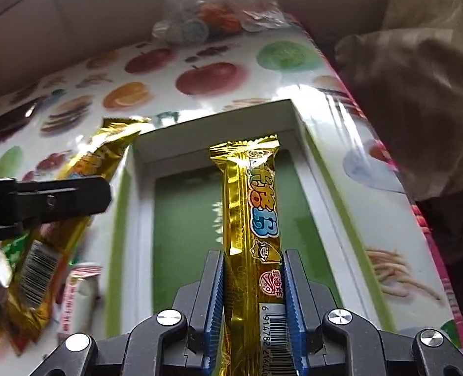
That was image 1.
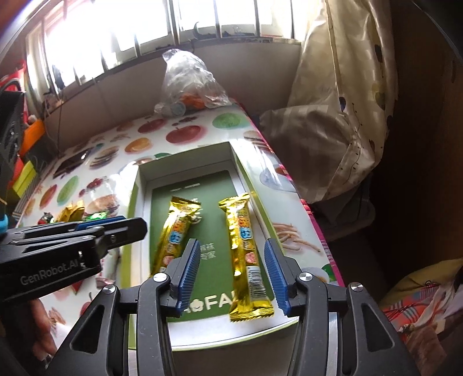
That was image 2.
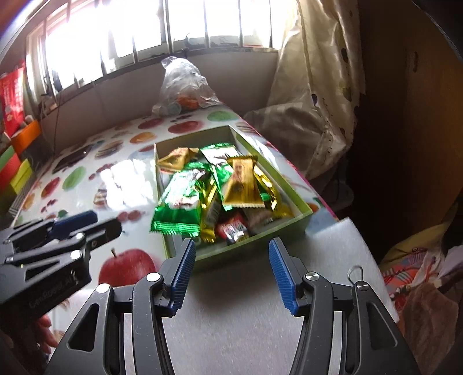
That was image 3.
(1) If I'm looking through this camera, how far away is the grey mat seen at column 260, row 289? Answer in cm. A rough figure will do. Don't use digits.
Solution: fifteen centimetres
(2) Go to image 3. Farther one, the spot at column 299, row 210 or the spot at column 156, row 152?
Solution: the spot at column 156, row 152
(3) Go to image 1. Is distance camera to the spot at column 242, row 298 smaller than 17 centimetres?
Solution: yes
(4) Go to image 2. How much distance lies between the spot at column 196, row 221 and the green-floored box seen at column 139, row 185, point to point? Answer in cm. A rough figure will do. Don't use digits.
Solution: ten centimetres
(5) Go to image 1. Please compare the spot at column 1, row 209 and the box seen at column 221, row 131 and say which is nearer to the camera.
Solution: the spot at column 1, row 209
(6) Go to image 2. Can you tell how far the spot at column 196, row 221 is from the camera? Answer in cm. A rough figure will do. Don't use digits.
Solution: twenty-one centimetres
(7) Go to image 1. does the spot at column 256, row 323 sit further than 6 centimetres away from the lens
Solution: yes
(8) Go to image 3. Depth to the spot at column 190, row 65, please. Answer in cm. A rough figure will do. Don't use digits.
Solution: forty-one centimetres
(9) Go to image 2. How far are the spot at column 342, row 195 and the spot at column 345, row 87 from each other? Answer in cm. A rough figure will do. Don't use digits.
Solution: thirty-four centimetres
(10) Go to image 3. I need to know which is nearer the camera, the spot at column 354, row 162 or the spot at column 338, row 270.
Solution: the spot at column 338, row 270
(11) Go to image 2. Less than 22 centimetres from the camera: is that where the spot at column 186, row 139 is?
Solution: no
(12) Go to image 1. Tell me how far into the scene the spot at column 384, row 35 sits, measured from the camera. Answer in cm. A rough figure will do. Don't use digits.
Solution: forty-seven centimetres
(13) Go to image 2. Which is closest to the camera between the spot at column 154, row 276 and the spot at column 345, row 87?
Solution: the spot at column 154, row 276
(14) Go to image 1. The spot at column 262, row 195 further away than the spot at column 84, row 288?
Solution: no
